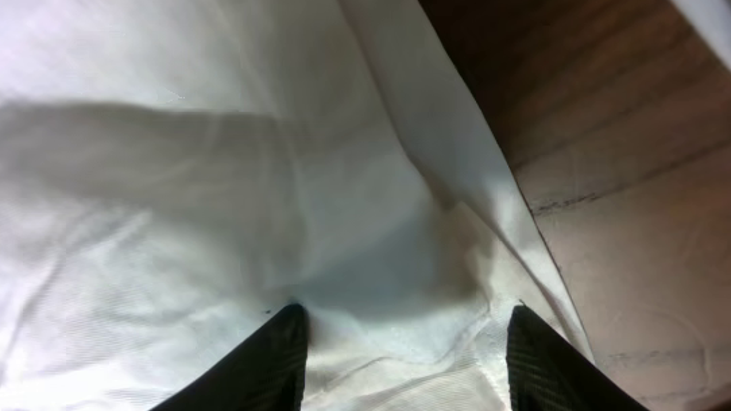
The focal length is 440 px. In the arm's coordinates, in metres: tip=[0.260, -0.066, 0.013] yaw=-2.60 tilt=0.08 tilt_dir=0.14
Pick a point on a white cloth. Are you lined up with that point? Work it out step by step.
White cloth: at (209, 68)
Where the gripper would land: (413, 277)
Offset right in the image ~ -0.048 m
Offset up in the image ~ 0.054 m
Image right, in the arm's axes = (cos(yaw), sin(yaw)) = (cos(-2.60), sin(-2.60)) = (-0.857, -0.516)
Image up, in the arm's axes = (-sin(yaw), cos(yaw)) = (0.516, -0.857)
Move = offset right * image right + offset up * image up = -0.048 * (-0.857, -0.516) + 0.054 * (0.516, -0.857) = (0.069, -0.022) m
New position = tip + move = (0.260, -0.066) + (0.069, -0.022) = (0.329, -0.088) m
Length of the move = sqrt(0.069**2 + (-0.022)**2) = 0.072 m
Lined up (within 0.02 m)? 0.072 >= 0.02, so no
